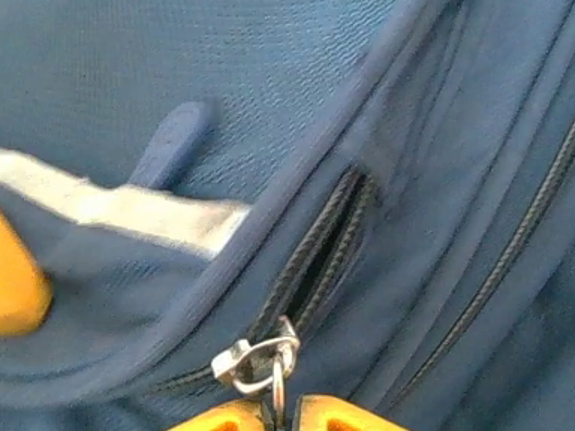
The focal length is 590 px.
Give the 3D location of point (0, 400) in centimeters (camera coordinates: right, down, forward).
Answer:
(-5.1, 3.3, 10.4)

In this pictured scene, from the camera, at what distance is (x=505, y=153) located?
11.4 cm

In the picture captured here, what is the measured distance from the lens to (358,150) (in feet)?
0.311

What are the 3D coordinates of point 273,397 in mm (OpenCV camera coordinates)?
(-2, 27, 88)

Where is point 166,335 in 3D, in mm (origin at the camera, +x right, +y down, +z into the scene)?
(-19, 19, 94)

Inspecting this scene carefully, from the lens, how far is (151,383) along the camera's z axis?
0.321 feet

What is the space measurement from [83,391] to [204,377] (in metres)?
0.022

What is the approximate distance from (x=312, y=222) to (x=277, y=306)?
0.57 inches

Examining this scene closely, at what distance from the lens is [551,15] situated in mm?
118

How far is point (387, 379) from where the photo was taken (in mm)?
112

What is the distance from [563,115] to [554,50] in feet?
0.045

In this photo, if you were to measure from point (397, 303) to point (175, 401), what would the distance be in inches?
1.74

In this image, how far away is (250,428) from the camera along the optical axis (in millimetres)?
80

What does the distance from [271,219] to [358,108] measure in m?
0.024

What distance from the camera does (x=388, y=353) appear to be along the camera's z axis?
113mm

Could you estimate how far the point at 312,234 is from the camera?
0.093m

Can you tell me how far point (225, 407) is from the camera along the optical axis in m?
0.086
